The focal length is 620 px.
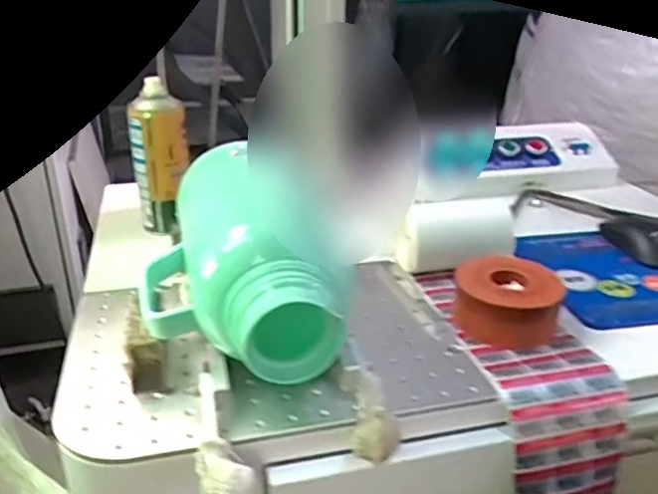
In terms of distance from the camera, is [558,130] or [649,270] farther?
[558,130]

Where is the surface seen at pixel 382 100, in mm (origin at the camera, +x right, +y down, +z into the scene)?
(72, -197, 824)

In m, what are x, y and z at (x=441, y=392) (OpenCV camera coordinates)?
(0.092, 0.119, 0.501)

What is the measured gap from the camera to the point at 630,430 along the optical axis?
0.528 meters

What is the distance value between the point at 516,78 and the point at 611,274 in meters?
1.233

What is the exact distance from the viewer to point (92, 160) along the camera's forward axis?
1.975 m

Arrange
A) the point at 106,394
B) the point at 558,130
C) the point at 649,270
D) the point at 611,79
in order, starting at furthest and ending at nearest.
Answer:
the point at 611,79 → the point at 558,130 → the point at 649,270 → the point at 106,394

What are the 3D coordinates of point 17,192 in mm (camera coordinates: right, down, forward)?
(-661, -115, 1306)

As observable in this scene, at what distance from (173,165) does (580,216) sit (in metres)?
0.577

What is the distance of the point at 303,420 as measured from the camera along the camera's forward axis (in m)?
0.471

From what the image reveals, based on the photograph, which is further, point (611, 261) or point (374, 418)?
point (611, 261)

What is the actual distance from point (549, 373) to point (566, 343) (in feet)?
0.196

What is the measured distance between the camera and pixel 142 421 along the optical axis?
0.469m

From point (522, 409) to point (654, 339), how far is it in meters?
0.202

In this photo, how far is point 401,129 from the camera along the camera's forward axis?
2.743ft

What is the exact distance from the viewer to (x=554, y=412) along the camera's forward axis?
50.9 centimetres

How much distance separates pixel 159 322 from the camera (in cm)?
47.4

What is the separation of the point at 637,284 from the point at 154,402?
1.713ft

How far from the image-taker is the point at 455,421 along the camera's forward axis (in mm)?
494

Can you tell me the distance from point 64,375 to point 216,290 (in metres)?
0.160

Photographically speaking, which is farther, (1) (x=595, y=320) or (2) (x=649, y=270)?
(2) (x=649, y=270)

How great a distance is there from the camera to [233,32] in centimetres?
215.6

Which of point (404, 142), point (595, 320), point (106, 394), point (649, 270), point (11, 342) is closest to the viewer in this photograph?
point (106, 394)
